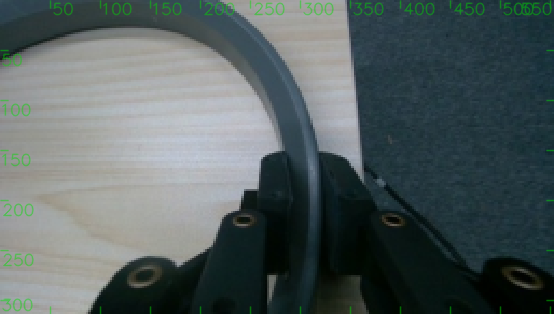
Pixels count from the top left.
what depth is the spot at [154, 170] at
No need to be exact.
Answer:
~13 cm
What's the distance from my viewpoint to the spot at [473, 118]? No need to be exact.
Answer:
~81 cm
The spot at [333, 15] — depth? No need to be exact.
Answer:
~16 cm
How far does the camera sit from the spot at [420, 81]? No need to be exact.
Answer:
~88 cm
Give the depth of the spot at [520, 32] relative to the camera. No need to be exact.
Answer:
~92 cm
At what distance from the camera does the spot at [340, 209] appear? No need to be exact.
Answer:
~7 cm
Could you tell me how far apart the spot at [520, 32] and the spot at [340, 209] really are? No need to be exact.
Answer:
~122 cm
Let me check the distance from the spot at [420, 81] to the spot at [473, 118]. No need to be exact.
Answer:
~19 cm
